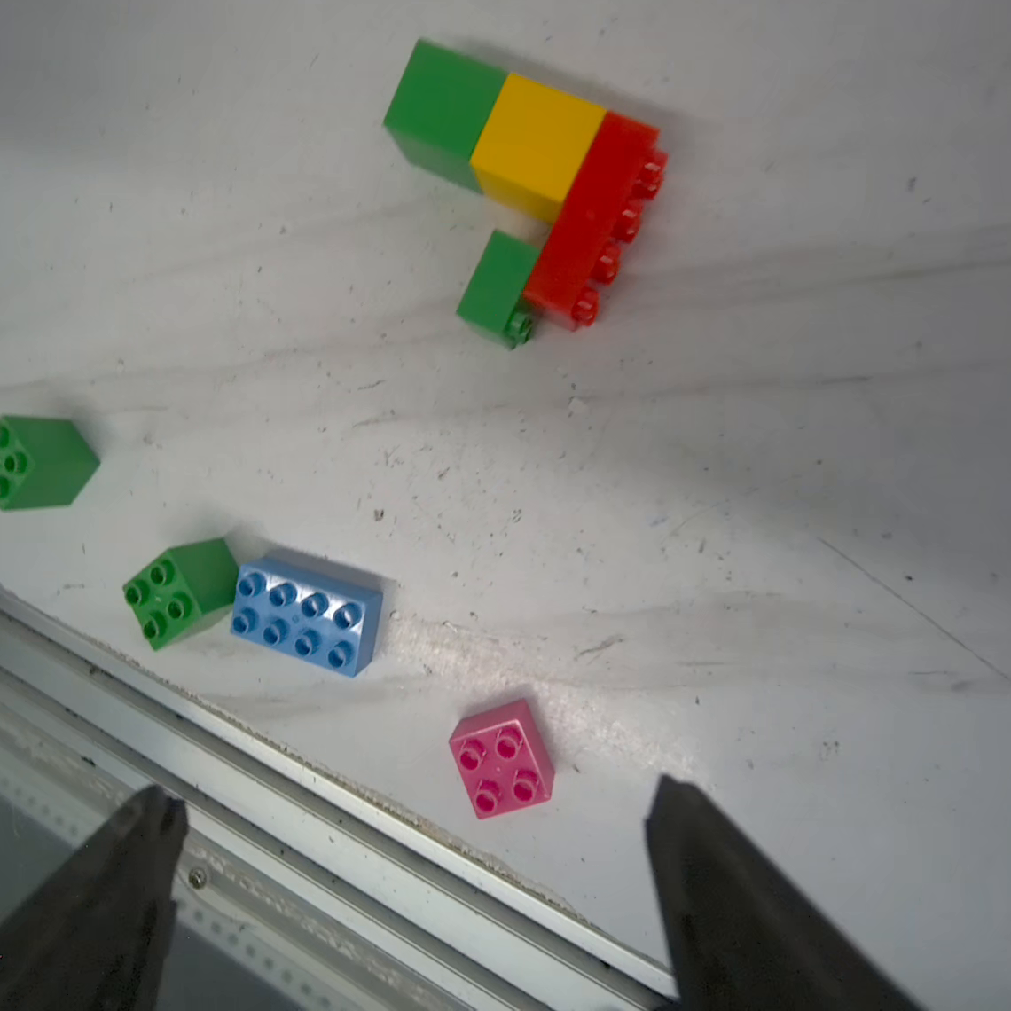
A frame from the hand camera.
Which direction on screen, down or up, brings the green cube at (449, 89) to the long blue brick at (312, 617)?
down
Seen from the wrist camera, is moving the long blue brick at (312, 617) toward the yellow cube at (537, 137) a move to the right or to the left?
right
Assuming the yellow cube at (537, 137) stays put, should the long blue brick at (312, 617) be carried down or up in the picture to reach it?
up
